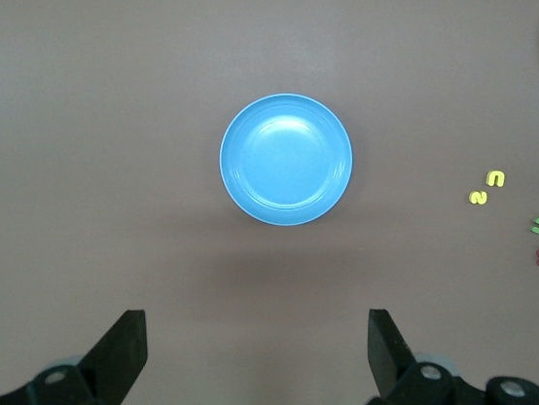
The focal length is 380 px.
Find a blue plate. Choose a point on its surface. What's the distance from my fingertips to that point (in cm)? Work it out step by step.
Where the fingertips would meet: at (258, 318), depth ≈ 16.4 cm
Blue plate: at (286, 154), depth ≈ 57.9 cm
Ahead = object depth − fingertip depth = 57.9 − 16.4 = 41.5 cm
Right of the fingertips ≈ 1.7 cm
Down from the fingertips ≈ -9.5 cm
Distance = √(ahead² + right² + down²) = √(41.5² + 1.7² + (-9.5)²) = 42.6 cm
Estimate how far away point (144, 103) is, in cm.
57.7
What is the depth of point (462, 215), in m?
0.596
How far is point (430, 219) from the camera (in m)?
0.597
